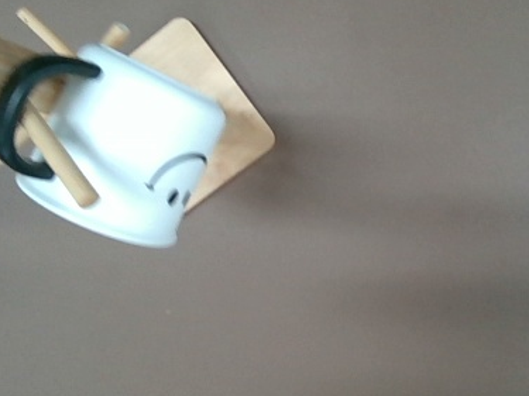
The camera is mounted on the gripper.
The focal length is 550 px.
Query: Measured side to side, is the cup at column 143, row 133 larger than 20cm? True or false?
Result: False.
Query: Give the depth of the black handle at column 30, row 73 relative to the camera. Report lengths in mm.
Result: 253mm.
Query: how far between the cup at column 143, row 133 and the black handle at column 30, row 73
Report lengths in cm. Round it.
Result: 6cm.
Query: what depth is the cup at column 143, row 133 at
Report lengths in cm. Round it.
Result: 28cm.
